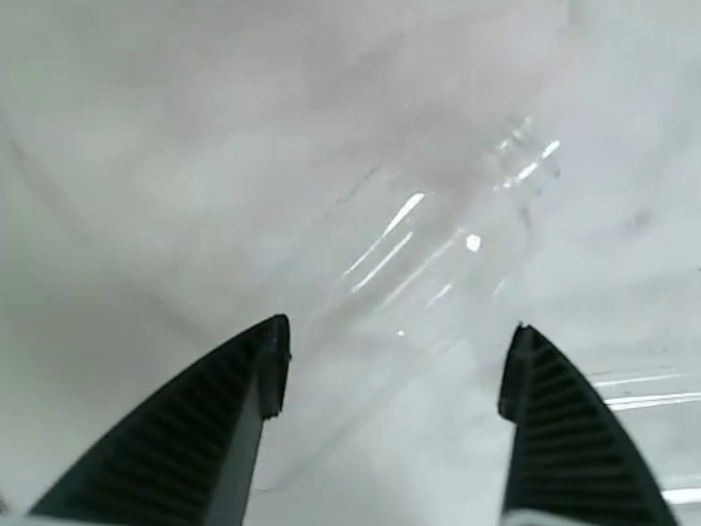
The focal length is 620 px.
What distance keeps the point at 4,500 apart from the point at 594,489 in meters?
0.200

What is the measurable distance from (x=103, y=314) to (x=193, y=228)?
0.129 feet

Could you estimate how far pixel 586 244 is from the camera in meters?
0.167

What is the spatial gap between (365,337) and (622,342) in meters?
0.072

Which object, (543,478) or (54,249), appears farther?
(54,249)

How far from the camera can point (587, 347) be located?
0.591ft

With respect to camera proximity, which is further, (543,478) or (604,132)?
(604,132)

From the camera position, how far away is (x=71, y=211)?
6.51 inches

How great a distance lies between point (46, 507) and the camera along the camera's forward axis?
7.9cm

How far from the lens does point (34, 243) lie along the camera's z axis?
17.0 cm

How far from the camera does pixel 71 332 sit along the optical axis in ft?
0.593

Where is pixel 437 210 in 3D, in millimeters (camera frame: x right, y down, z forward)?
(23, -14, 164)

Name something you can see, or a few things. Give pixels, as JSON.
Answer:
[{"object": "clear bottle", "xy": [432, 257]}]

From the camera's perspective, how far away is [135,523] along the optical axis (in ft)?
0.261

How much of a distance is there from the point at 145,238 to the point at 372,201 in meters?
0.062

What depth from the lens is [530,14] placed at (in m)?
0.145

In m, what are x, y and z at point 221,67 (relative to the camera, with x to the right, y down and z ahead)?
(-0.031, -0.047, 0.150)

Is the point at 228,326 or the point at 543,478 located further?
the point at 228,326
